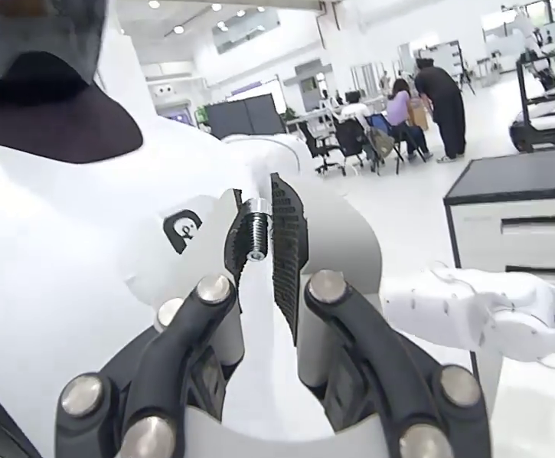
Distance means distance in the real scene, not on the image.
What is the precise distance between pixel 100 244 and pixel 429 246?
266.9cm

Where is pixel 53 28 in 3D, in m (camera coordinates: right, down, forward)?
(-0.165, -0.145, 0.257)

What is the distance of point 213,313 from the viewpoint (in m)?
0.084

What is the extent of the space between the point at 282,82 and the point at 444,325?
626.8 cm

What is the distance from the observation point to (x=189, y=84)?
595.1cm

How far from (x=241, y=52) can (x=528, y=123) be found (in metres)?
5.087

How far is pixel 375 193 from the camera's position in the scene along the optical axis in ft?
13.582

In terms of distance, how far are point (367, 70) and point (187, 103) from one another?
2.930 meters

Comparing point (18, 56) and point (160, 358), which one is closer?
point (160, 358)

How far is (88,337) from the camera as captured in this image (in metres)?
0.214

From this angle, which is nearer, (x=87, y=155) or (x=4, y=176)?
(x=4, y=176)

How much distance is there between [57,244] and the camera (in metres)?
0.221

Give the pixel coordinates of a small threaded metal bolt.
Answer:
[256,234]

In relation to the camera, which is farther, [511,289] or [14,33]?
[511,289]

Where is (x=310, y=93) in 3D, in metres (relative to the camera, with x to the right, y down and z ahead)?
(0.470, -2.315, 6.178)

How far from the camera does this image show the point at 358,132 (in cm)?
386.2

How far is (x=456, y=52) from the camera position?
532.2cm

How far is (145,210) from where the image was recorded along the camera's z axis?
0.822 feet
